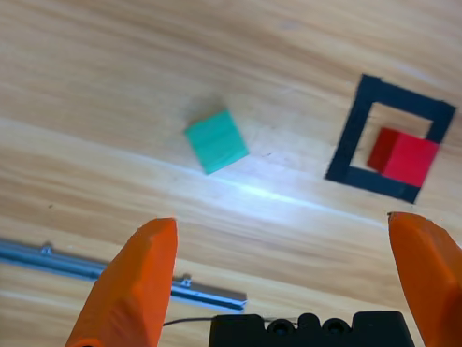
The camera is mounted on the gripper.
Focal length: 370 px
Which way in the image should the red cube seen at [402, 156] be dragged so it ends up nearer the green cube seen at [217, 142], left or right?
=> left
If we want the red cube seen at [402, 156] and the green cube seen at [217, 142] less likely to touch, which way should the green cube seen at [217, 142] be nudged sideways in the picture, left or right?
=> left
